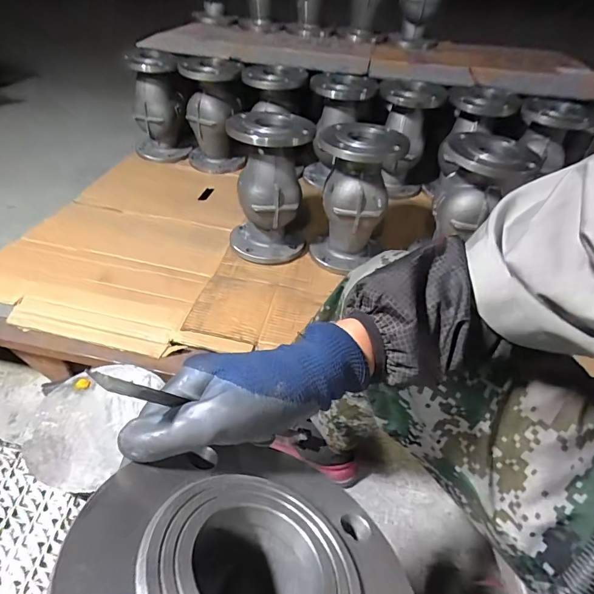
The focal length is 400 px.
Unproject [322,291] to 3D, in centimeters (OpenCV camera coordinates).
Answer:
(5.5, -1.3, 86.5)

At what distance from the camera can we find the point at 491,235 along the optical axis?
297mm

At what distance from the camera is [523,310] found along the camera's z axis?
0.912 ft

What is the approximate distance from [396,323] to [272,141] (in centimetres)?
54.9

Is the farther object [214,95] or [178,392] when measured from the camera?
[214,95]

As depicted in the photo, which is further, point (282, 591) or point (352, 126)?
point (352, 126)

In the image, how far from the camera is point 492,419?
0.345 metres

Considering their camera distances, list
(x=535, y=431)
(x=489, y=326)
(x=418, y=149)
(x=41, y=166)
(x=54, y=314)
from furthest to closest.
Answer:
(x=41, y=166)
(x=418, y=149)
(x=54, y=314)
(x=535, y=431)
(x=489, y=326)

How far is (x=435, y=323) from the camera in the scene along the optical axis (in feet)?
0.947

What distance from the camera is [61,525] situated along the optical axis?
0.449m

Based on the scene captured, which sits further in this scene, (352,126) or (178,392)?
(352,126)

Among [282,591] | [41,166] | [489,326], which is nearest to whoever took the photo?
[282,591]

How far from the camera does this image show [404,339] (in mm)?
262

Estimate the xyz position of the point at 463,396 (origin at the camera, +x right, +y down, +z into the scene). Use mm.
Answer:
(146, 88, 349)

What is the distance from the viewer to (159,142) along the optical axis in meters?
1.215

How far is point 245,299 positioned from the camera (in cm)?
79.3

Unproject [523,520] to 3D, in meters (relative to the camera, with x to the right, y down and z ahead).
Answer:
(0.202, 0.199, 0.354)

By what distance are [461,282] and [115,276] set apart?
72.6cm

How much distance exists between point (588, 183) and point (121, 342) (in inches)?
27.15

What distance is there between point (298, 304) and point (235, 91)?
61.4 centimetres

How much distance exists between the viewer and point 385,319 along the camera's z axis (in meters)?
0.275

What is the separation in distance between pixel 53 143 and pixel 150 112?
687mm

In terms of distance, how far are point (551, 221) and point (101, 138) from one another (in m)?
1.850
